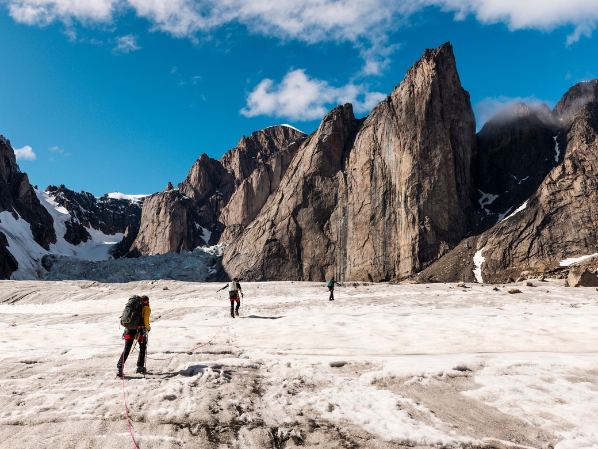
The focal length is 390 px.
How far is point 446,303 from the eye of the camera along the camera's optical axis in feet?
65.7

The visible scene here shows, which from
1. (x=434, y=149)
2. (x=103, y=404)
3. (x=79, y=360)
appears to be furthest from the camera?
(x=434, y=149)

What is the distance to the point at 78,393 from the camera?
21.1 ft

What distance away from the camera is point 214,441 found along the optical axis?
4952 mm

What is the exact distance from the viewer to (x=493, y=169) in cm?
7021

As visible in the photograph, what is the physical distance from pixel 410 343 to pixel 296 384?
15.9 ft

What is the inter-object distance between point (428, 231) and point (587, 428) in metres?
57.5

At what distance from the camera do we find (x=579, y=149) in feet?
193

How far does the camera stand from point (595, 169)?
183 ft

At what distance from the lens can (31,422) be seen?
17.2ft

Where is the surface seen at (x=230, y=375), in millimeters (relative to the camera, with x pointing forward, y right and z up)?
(7824, -1401, -3046)

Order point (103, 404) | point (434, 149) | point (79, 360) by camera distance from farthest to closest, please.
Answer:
point (434, 149), point (79, 360), point (103, 404)

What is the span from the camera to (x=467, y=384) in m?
7.18

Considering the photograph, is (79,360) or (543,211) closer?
(79,360)

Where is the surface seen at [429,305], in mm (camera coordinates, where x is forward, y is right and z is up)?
(19412, 6382, -3972)

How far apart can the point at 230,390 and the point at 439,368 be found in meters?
4.17

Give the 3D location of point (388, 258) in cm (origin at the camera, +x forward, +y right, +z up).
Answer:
(6257, 1428, -536)

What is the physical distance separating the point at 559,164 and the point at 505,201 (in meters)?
8.94

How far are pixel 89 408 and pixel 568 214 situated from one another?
61567mm

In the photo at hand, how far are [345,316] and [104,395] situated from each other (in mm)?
11219

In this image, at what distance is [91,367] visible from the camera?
8.17 m

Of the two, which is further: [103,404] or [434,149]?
[434,149]
